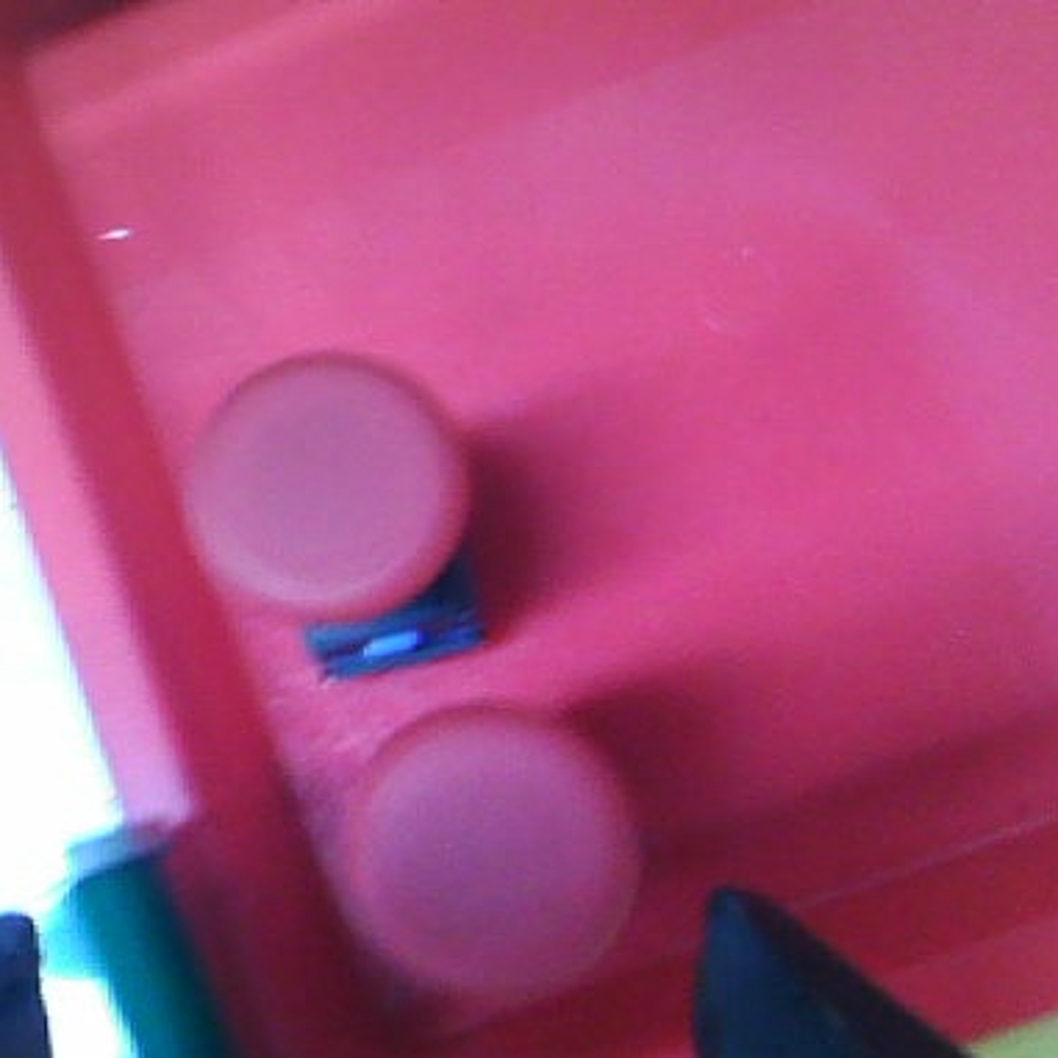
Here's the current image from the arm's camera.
- Find the distance between the red tray @ (x=831, y=320) and the red button @ (x=326, y=479). Measure in cm. Roughly is fine.
- 12 cm
- 2 cm wide hole, the red button @ (x=326, y=479) pass or not
- no
- The red tray is how far from the camera, in cm? Roughly is fine.
- 25 cm
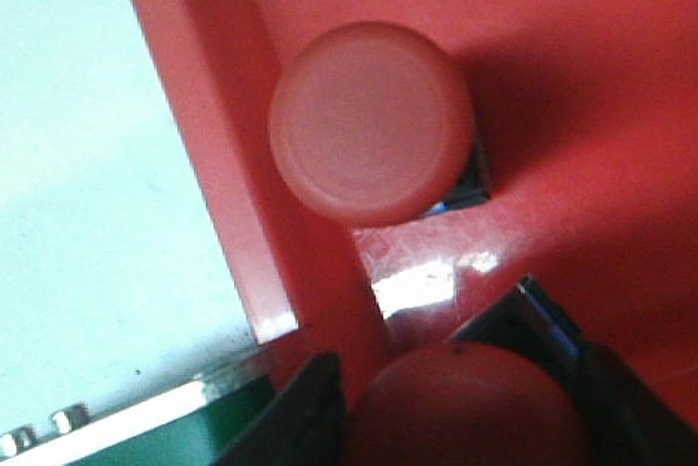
- Find the distance between the red tray @ (x=697, y=48) and the red button @ (x=373, y=118). Measure in cm. Roughly is fine.
- 11 cm
- The red tray is how far from the camera, in cm? Roughly is fine.
- 20 cm
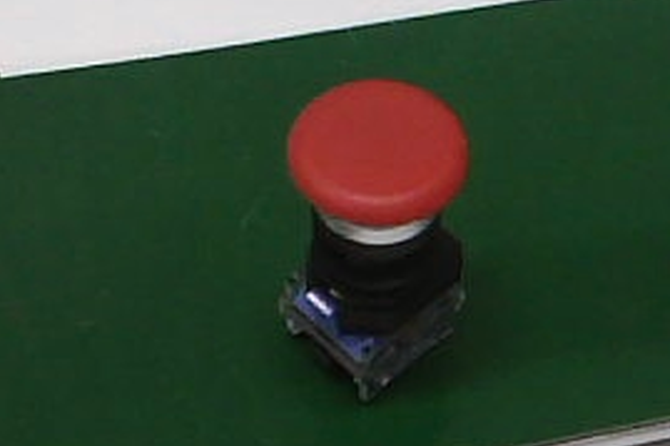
- The red button is how far from the camera, in cm? Roughly is fine.
- 25 cm
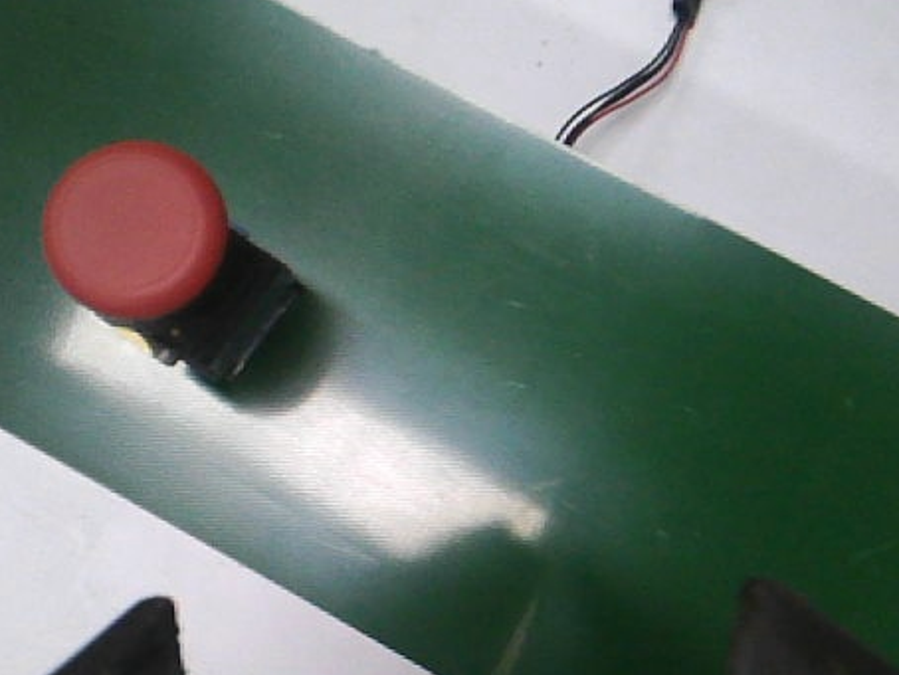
- The red button is how far from the camera, in cm? Roughly is fine.
- 19 cm
